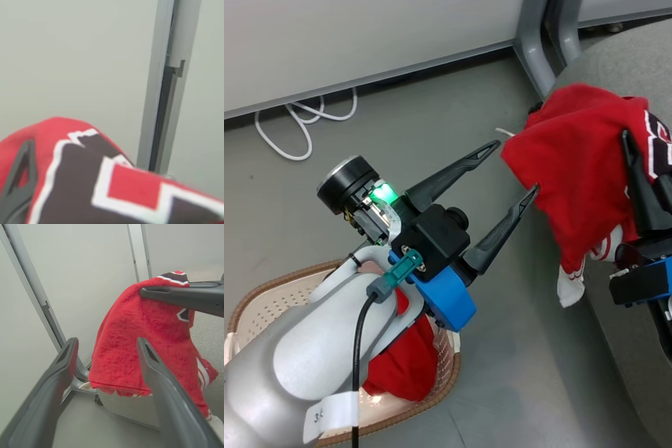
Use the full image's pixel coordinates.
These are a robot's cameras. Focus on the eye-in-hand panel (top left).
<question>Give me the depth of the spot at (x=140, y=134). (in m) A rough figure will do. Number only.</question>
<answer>0.68</answer>
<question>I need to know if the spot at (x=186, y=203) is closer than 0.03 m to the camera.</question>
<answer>No.</answer>
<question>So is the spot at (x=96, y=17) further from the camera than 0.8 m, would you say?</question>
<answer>No.</answer>
